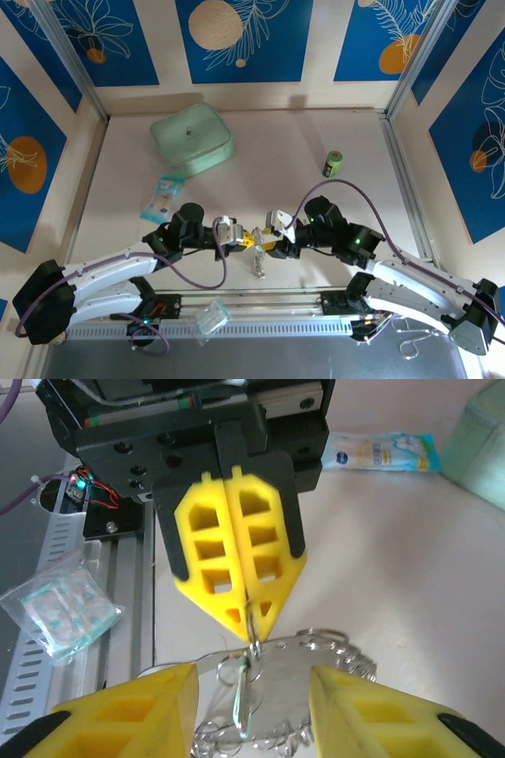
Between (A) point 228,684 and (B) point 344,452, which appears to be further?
(B) point 344,452

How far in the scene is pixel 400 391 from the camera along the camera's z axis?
0.551 metres

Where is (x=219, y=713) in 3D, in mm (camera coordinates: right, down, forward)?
(-26, 120, 255)

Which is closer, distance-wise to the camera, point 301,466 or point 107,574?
point 301,466

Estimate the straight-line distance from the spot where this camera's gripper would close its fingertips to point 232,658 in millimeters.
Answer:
195

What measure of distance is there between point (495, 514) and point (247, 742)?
389mm

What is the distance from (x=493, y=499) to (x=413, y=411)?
0.224 meters

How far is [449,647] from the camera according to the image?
28.5 centimetres

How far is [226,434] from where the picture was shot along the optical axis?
0.112m

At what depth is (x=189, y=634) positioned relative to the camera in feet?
0.976

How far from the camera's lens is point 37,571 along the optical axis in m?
0.335

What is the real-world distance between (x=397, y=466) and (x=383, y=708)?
41.6 cm

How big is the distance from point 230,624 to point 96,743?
62 mm

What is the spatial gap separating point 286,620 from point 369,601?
0.089 meters

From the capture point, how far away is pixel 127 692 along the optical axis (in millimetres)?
73

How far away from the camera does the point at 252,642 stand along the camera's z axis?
0.386 ft

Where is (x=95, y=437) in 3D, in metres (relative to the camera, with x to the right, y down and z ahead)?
(-0.056, -0.047, 0.111)

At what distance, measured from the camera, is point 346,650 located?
281mm

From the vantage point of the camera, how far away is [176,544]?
11.2cm

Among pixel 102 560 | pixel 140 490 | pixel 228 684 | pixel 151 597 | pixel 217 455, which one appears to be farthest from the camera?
pixel 102 560

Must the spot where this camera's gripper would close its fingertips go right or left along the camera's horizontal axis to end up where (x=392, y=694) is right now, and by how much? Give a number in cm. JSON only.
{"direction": "right", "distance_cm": 3.1}

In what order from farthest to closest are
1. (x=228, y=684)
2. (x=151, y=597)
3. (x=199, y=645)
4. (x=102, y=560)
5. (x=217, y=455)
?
1. (x=102, y=560)
2. (x=151, y=597)
3. (x=199, y=645)
4. (x=228, y=684)
5. (x=217, y=455)

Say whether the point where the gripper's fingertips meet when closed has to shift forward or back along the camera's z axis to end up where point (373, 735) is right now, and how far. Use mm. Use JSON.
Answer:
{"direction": "back", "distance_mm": 37}

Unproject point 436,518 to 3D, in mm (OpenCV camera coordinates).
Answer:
(227, -61, 376)

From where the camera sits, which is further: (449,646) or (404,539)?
(404,539)

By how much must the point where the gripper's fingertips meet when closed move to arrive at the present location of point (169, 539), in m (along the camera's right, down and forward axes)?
(-0.031, -0.044, 0.018)

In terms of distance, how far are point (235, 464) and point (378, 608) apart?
0.251m
